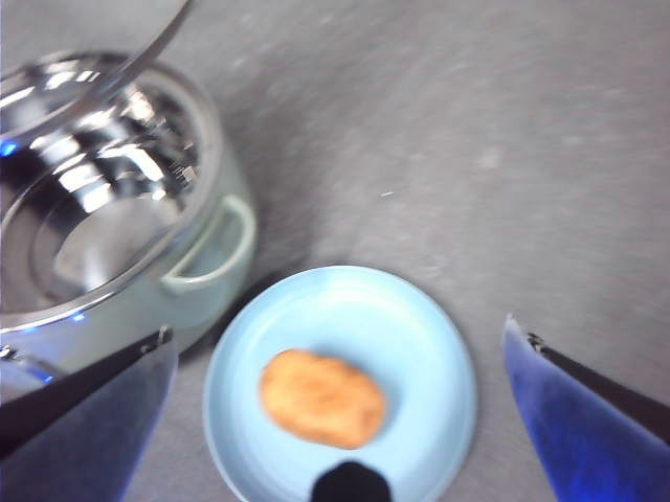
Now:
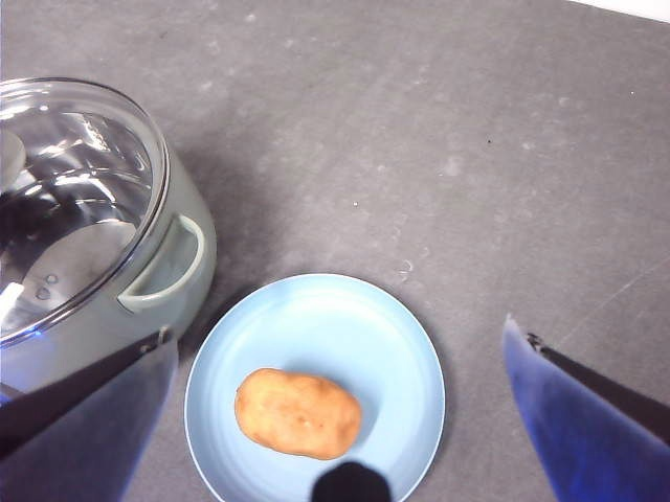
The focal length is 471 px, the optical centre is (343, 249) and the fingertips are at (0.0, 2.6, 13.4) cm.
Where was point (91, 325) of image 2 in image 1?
[132, 307]
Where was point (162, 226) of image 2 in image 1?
[209, 208]
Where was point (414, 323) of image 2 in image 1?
[442, 322]
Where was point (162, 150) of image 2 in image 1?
[214, 129]
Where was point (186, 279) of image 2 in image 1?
[233, 263]
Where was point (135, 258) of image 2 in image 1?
[181, 240]
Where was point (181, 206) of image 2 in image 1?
[228, 188]
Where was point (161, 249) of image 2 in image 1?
[206, 231]
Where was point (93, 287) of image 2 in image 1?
[138, 268]
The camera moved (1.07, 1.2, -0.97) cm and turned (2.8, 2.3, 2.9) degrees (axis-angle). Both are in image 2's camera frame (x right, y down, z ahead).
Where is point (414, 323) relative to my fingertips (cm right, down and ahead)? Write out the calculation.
Match in image 1: (442, 322)
Lens distortion: small
Without the rotation = (442, 322) rotated by (-2.8, -2.3, -2.9) degrees = (427, 340)
Parallax in y = 340 - 323 = 17 px
Pixels from centre = 340 - 249 = 91 px
Depth = (focal length * move down - pixels from centre * move ahead) / parallax = (471 * 1.2 - 91 * (-0.97)) / 17 = (565.2 - (-88.27)) / 17 = 653.47 / 17 = 38.4 cm
Right of the camera = (x - centre x) * depth / focal length = (414 - 343) * 38.4 / 471 = 5.8 cm
Down from the camera = (y - centre y) * depth / focal length = (323 - 249) * 38.4 / 471 = 6.0 cm
From the fingertips = (right, down, depth) - fingertips = (5.8, 6.0, 38.4) - (0.0, 2.6, 13.4) = (5.8, 3.4, 25.0) cm
Between the fingers? no
